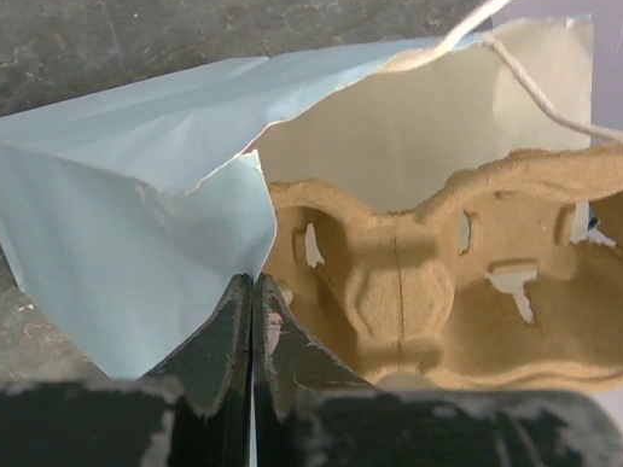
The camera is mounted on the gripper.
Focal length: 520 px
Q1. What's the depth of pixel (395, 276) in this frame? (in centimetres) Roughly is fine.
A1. 18 cm

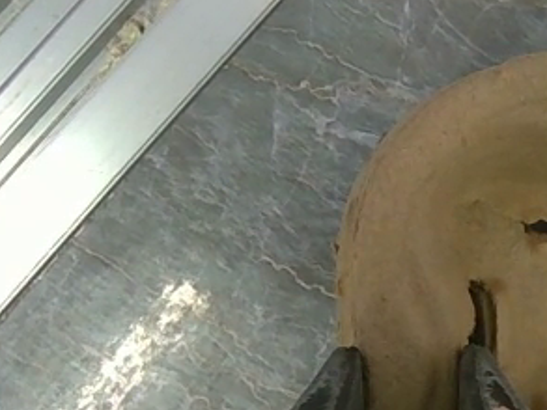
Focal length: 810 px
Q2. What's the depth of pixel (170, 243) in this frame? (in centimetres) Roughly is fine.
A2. 22 cm

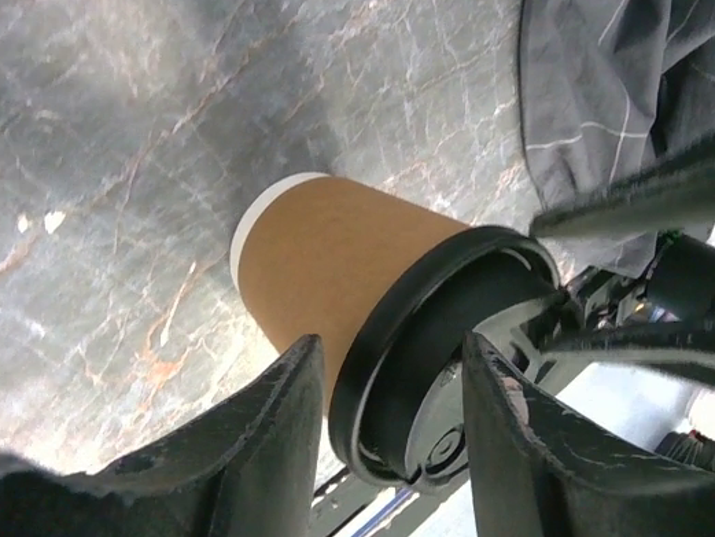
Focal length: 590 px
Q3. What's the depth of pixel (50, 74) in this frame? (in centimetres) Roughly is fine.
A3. 16 cm

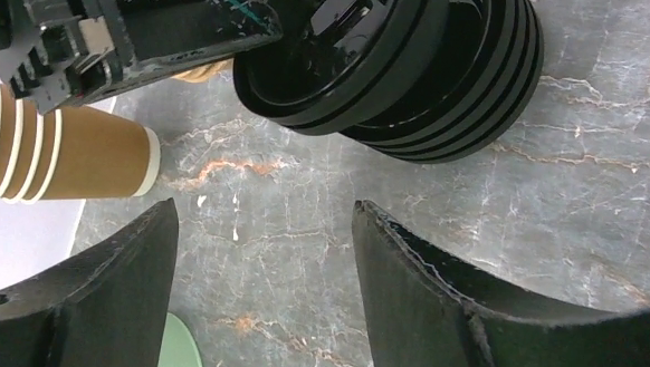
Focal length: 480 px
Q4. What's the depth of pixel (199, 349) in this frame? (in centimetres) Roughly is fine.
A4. 33 cm

